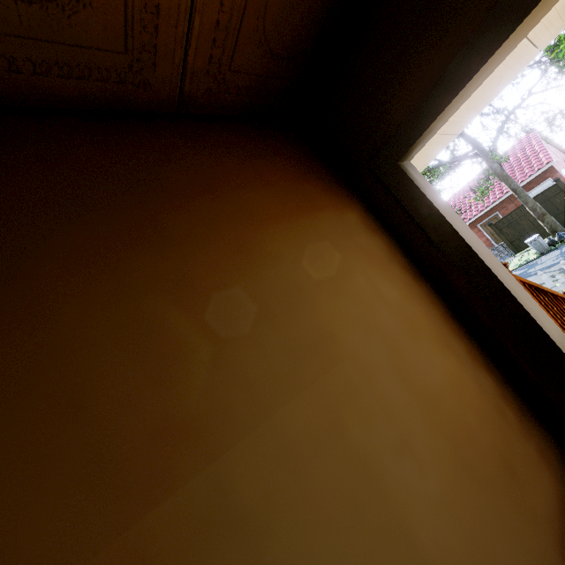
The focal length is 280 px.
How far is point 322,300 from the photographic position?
116 centimetres

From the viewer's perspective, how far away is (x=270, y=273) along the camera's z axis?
111 cm

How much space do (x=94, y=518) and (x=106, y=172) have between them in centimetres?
102

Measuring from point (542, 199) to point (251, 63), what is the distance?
21825 mm

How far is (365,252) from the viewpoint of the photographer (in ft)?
4.75

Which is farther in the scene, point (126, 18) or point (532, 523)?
point (532, 523)

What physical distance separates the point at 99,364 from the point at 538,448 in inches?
69.9

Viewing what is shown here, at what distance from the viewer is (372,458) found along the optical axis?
91cm

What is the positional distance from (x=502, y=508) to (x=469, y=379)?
0.47 metres

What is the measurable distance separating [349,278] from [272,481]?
836 millimetres

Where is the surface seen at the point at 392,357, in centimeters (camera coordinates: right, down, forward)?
(45, 31, 116)

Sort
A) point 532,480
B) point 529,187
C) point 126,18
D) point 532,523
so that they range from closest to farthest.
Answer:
point 126,18, point 532,523, point 532,480, point 529,187

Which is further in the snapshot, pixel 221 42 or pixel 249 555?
pixel 221 42

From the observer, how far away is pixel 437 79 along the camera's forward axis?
4.23ft

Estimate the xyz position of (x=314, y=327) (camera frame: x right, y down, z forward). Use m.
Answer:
(0.12, 0.17, 1.07)

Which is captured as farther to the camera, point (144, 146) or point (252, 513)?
point (144, 146)

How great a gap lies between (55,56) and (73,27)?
0.11 meters

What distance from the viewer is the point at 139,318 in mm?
823

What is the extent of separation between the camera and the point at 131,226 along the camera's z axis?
96 centimetres

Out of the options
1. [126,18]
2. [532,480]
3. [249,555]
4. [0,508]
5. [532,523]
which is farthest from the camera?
[532,480]

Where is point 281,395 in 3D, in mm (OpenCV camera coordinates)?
(-4, 353, 886)

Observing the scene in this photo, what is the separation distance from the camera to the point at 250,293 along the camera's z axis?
103 cm

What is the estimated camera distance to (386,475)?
90 cm
